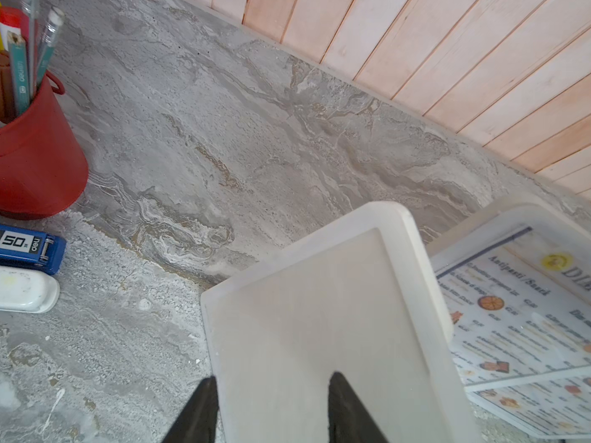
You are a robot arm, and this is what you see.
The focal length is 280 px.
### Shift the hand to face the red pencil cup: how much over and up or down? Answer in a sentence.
Depth aside, aligning with the red pencil cup needs a move of 18 centimeters left and 3 centimeters up.

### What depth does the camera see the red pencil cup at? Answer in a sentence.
The camera is separated from the red pencil cup by 20 centimeters.

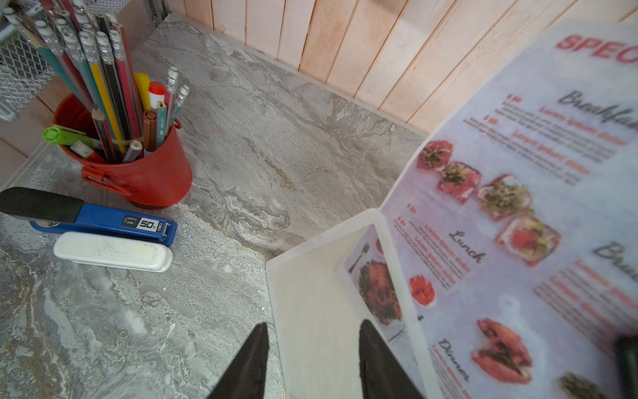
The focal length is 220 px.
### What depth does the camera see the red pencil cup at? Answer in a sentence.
The camera is separated from the red pencil cup by 25 centimeters.

